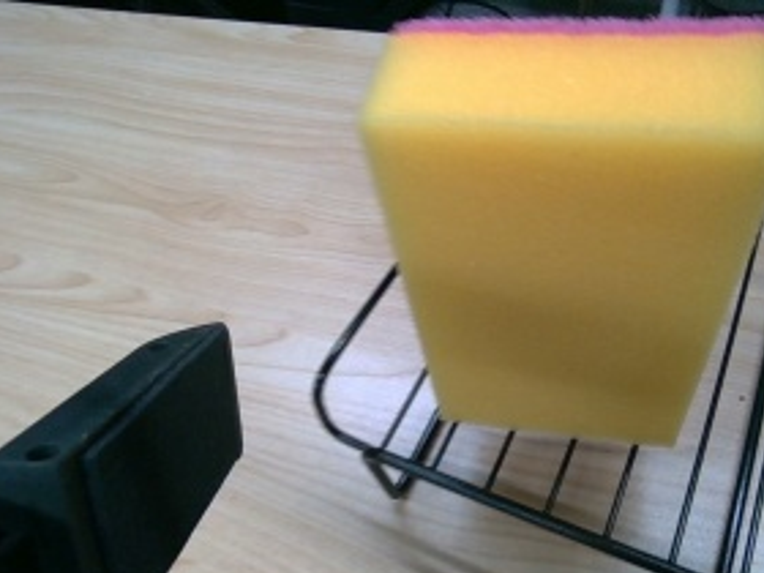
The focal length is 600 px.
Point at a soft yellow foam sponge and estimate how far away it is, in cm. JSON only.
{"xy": [577, 140], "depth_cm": 9.5}
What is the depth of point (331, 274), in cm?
27.6
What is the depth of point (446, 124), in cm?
9.8
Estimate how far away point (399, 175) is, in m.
0.106
